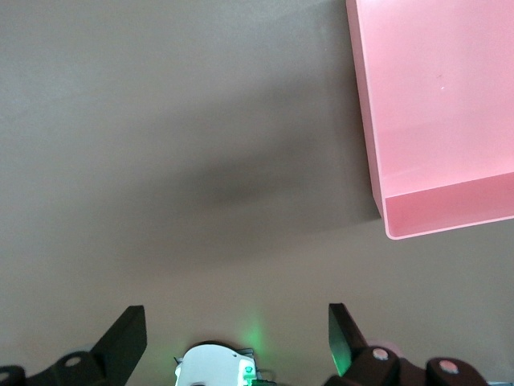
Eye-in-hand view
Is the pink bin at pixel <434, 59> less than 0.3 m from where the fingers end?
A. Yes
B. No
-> B
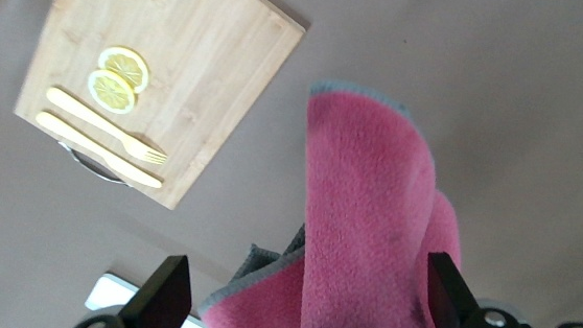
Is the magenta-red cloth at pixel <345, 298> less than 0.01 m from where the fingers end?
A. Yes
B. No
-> B
